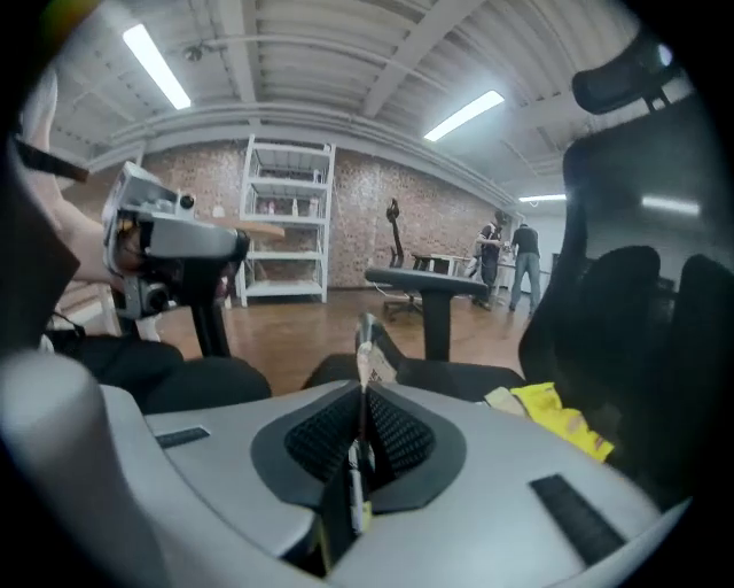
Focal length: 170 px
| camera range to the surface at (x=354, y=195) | 247 centimetres. |
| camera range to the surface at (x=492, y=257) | 223 centimetres. |
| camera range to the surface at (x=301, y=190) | 185 centimetres. |
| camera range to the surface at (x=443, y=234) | 321 centimetres. |
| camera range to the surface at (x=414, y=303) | 182 centimetres. |
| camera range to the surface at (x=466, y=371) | 28 centimetres. |
